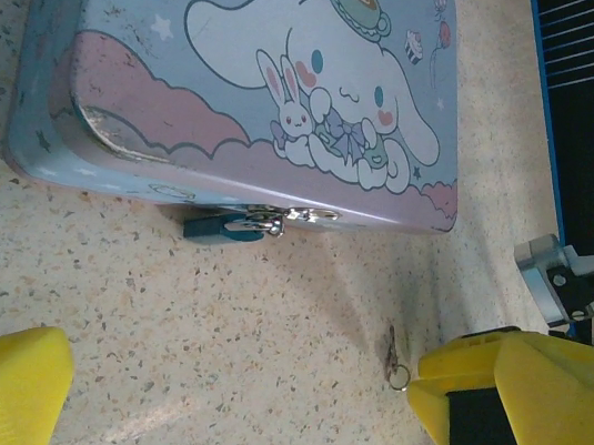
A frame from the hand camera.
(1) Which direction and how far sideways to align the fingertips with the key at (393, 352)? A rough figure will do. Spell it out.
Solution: right: seven centimetres
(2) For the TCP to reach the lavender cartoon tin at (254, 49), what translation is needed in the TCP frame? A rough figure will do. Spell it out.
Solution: left: one centimetre / up: five centimetres / forward: six centimetres
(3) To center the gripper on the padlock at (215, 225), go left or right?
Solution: left
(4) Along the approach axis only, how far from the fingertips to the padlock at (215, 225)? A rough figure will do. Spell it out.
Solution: eight centimetres
